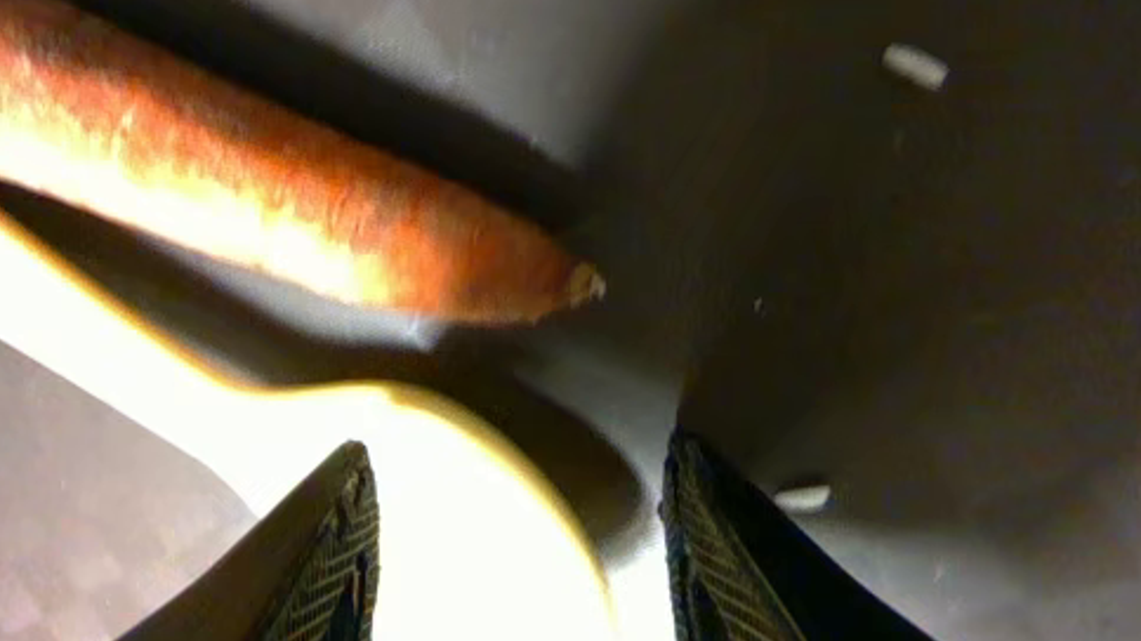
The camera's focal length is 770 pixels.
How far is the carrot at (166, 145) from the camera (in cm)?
10.0
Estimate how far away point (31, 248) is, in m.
0.114
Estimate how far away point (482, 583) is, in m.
0.106
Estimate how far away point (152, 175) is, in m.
0.095
